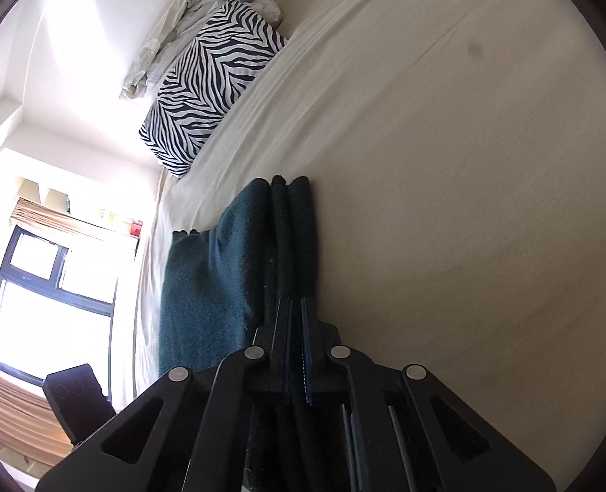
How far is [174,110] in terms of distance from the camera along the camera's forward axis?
0.586 meters

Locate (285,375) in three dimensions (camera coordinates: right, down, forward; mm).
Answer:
(-5, 43, 72)

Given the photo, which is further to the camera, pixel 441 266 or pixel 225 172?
pixel 225 172

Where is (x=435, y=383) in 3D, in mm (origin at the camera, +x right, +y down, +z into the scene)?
(42, 43, 59)

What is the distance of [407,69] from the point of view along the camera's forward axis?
13.2 centimetres

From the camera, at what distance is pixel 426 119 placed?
116 millimetres

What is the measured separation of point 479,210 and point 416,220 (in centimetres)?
3.3

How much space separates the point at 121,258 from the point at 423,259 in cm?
305.0

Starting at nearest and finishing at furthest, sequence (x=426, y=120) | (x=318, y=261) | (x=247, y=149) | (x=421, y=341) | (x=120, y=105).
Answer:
(x=421, y=341) < (x=426, y=120) < (x=318, y=261) < (x=247, y=149) < (x=120, y=105)

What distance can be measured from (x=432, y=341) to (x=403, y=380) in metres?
0.034

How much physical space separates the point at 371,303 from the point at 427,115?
0.370 feet

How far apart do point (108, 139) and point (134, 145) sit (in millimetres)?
310

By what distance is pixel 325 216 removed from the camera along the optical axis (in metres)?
0.162

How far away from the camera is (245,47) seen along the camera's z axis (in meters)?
0.433

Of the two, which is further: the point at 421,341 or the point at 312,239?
the point at 312,239

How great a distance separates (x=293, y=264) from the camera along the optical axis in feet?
0.523

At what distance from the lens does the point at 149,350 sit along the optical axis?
492mm

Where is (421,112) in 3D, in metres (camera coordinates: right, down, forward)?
(0.072, -0.080, 0.119)

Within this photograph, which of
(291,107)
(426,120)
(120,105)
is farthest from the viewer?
(120,105)

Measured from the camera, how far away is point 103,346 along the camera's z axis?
1825 millimetres

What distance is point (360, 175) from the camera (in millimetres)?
147

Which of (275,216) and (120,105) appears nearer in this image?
(275,216)

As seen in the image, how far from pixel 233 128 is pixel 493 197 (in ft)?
1.497
